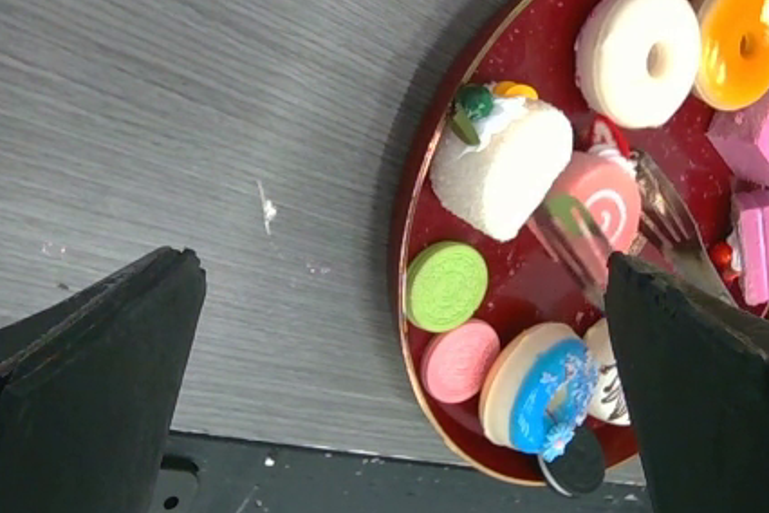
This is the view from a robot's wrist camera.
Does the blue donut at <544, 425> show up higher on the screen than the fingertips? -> no
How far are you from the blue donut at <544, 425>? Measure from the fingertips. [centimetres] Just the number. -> 23.4
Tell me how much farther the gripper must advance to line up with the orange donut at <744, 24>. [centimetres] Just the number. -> 20.7
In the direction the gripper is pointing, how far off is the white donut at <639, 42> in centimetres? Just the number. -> 17.2
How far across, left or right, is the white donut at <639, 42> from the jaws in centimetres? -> 10.8 right
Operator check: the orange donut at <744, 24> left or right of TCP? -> right
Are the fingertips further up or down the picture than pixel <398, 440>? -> up
